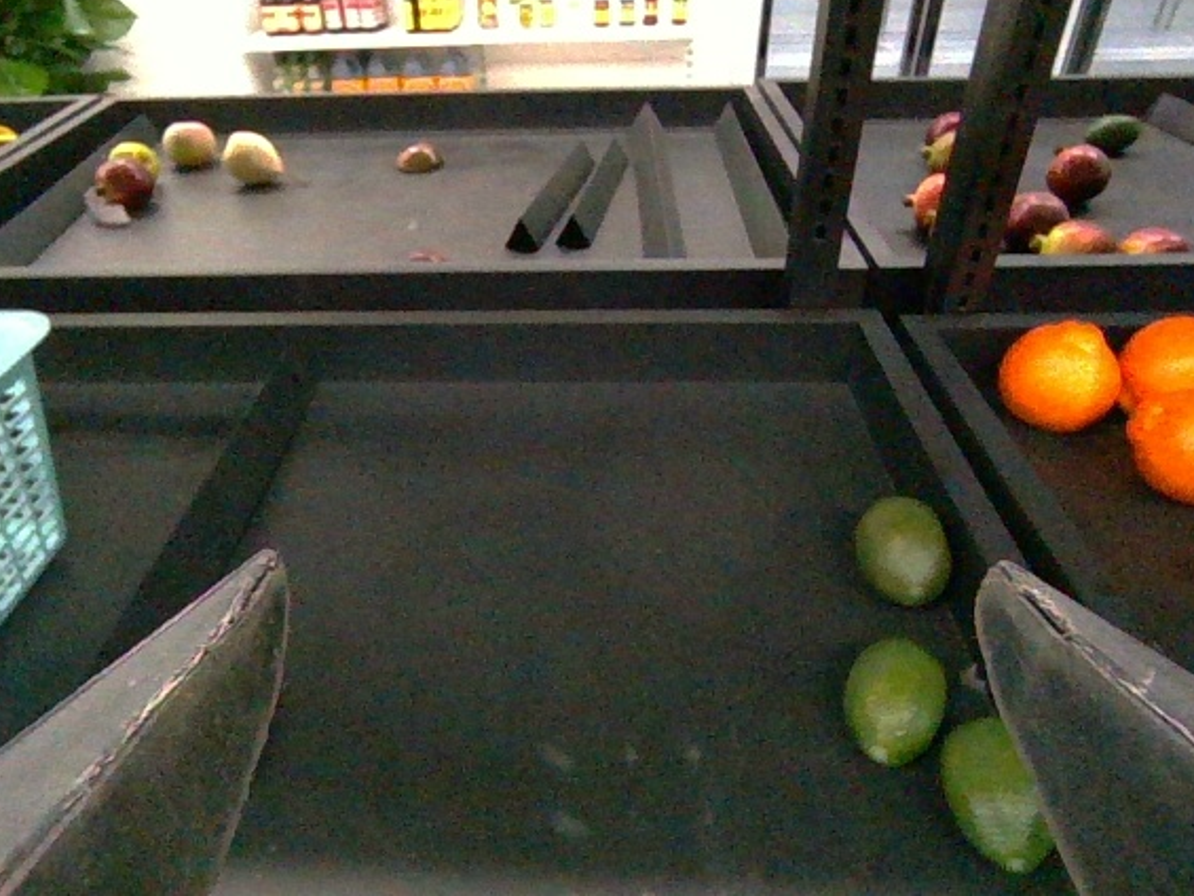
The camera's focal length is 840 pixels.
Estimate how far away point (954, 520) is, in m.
0.596
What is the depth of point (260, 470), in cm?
74.3
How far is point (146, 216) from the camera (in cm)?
125.6
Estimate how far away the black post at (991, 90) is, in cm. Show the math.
True size: about 6.0 cm
Endpoints: (966, 84), (1038, 102)
Size in pixels = sqrt((1038 - 966)^2 + (102 - 84)^2) = 74 px
Distance from the camera = focal length * true size / size in pixels = 840 * 6.0 / 74 = 68.1 cm
